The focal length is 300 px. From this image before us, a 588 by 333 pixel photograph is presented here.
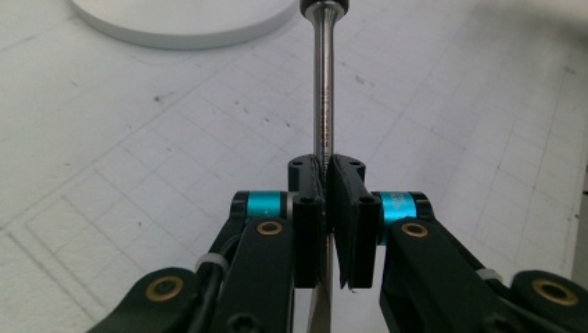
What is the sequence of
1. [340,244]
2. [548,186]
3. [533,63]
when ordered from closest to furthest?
[340,244], [548,186], [533,63]

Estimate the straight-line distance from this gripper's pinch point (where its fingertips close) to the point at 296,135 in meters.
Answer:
0.089

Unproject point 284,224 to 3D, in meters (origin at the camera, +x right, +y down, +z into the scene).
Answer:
(-0.002, 0.013, 0.070)

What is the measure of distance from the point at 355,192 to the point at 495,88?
23.2 cm

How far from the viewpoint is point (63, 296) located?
0.444 feet

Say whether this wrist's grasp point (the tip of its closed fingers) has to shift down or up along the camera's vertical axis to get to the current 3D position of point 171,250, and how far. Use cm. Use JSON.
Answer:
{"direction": "down", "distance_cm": 3.5}

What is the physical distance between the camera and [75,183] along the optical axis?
16.5 centimetres

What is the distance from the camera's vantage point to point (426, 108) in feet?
0.730

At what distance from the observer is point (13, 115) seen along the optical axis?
0.185 metres

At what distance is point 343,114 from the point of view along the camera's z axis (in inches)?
8.33

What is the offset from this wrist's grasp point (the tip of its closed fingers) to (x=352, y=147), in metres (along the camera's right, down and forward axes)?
(0.029, -0.020, 0.083)

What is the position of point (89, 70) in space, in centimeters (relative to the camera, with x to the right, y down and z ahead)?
(-14.5, -6.9, 21.2)

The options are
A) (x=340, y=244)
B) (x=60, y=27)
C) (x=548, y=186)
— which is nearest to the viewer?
(x=340, y=244)

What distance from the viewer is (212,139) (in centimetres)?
18.9

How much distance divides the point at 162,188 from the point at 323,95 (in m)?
0.115

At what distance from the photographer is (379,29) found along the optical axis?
10.76 inches

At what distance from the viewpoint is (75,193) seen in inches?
6.38

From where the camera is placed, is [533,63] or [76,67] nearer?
[76,67]

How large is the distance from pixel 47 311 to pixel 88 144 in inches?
3.59

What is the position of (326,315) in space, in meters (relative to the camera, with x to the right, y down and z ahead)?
(0.010, 0.045, 0.090)

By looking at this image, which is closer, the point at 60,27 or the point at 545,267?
the point at 545,267

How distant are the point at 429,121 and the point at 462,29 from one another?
138 millimetres

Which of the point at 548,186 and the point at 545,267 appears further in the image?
the point at 548,186

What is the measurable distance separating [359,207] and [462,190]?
14.2 cm

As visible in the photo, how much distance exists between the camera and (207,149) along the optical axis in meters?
0.185

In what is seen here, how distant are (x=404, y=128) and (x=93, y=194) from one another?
19.6 centimetres

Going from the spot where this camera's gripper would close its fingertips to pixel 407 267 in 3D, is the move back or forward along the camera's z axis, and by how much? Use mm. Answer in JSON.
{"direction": "back", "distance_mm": 52}
